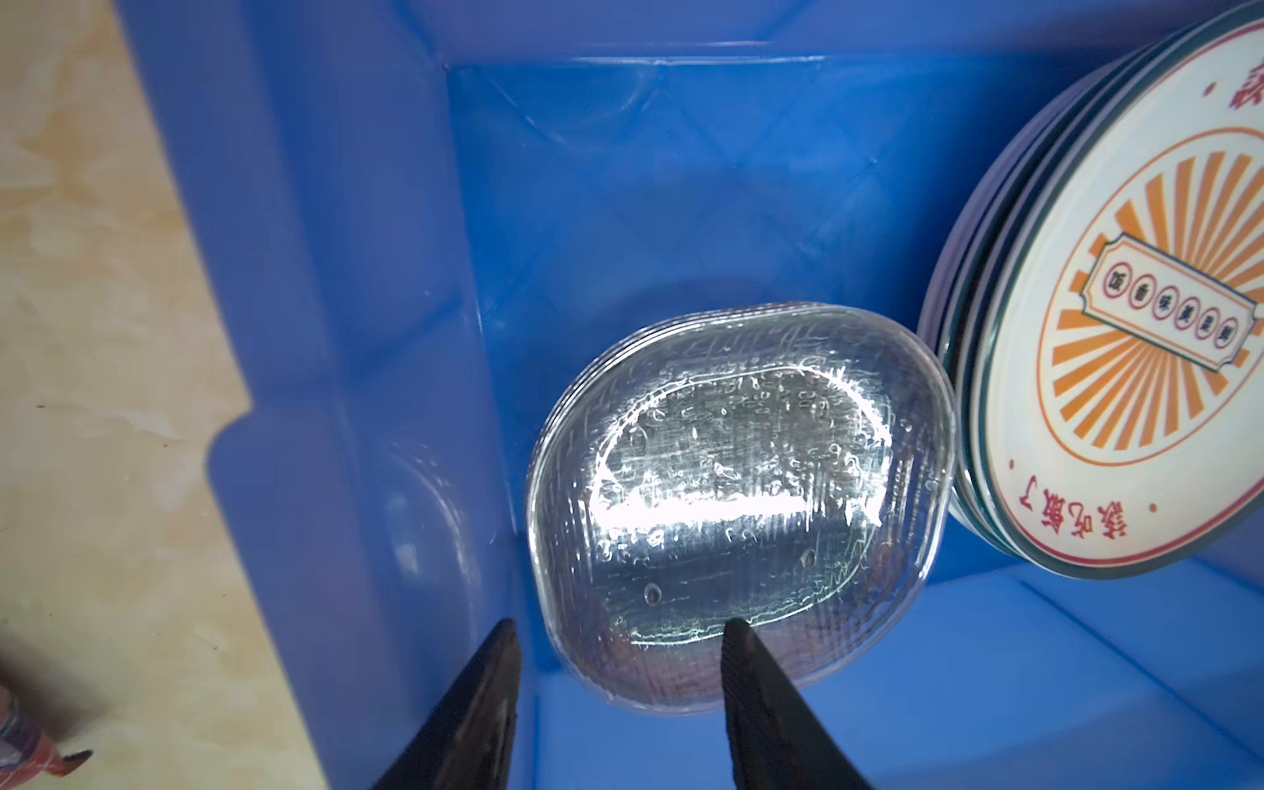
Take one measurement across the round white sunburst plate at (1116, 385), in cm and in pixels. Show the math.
True size: about 16.4 cm
Edge pixels: (1116, 107), (1116, 576)
Size in pixels = 576 - 107 = 469 px
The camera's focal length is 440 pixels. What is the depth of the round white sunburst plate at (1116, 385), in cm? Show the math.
Distance from the camera = focal length * true size / size in pixels = 440 * 16.4 / 469 = 15.4 cm
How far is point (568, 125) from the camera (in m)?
0.137
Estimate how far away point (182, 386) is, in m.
0.143
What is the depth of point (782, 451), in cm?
15.1
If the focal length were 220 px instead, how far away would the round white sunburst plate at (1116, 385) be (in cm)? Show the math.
Distance from the camera = focal length * true size / size in pixels = 220 * 16.4 / 469 = 7.7 cm
